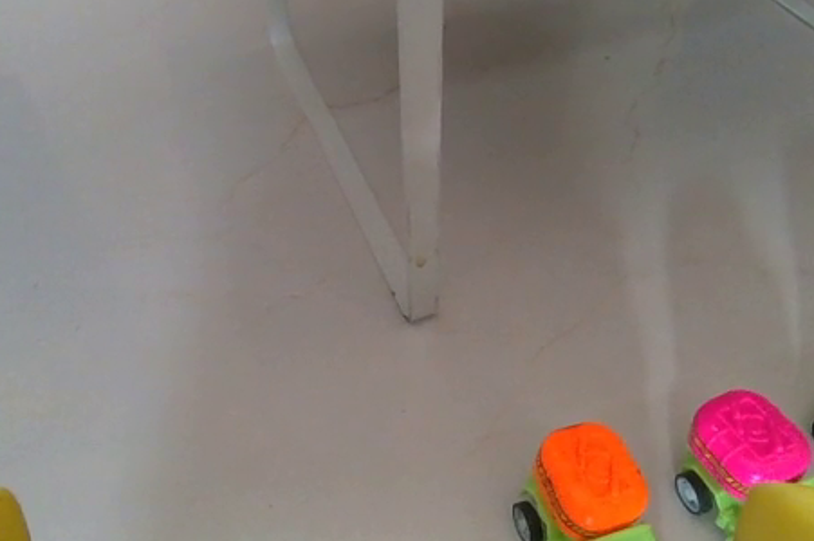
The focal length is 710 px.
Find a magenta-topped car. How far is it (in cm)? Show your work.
Position in the image: (744, 449)
Edge pixels: (685, 508), (782, 411)
Size in pixels = √((782 − 685)² + (508 − 411)²) = 137 px
Real size ≈ 4.1 cm
Distance = focal length × real size ÷ size in pixels = 710 × 4.1 ÷ 137 = 21.2 cm
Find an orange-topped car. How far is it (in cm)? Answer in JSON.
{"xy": [594, 522], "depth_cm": 18.5}
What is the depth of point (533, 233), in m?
0.296
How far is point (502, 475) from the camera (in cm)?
22.8
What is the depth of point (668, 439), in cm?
23.4
